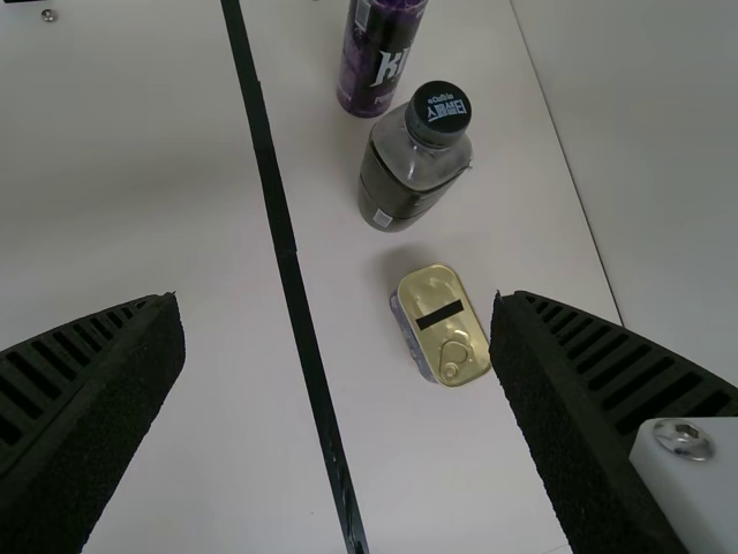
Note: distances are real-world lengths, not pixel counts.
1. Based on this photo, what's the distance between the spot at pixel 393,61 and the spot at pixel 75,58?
0.302 m
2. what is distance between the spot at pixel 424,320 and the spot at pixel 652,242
0.221 m
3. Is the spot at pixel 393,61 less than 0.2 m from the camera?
no
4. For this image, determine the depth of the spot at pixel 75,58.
0.423 m
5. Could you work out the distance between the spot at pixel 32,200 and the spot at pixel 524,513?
0.511 m
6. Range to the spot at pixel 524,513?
0.399 m
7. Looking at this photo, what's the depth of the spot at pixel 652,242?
0.405 m
